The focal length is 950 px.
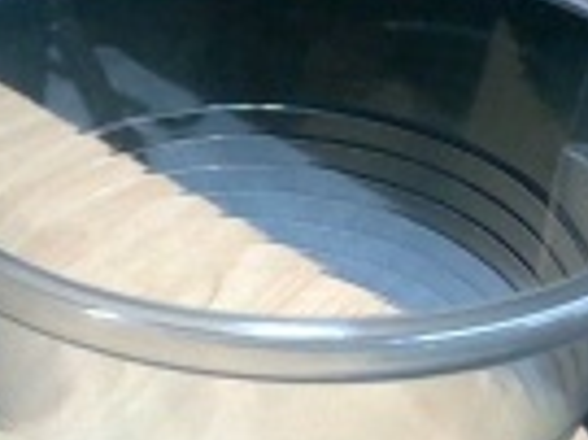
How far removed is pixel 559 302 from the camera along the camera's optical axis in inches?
2.57

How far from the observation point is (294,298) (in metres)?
0.141

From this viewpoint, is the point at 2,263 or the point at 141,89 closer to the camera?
the point at 2,263

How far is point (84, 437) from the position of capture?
0.231ft

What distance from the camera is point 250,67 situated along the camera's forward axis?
0.440 ft

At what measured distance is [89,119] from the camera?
0.123m

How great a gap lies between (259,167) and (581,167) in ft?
0.179

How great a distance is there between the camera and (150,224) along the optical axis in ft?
0.458

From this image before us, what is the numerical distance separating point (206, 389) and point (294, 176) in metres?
0.082

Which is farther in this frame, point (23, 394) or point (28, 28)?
point (28, 28)

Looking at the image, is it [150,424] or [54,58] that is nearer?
[150,424]

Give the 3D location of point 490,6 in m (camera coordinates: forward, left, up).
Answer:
(0.113, -0.022, 0.025)

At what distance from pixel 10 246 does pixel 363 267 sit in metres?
0.056

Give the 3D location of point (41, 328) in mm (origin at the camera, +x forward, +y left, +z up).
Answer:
(62, 17, -7)

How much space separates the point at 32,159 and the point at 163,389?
0.055m

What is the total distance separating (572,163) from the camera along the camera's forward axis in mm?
102

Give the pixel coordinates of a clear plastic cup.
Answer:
(298,311)

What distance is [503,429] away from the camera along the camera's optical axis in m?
0.071
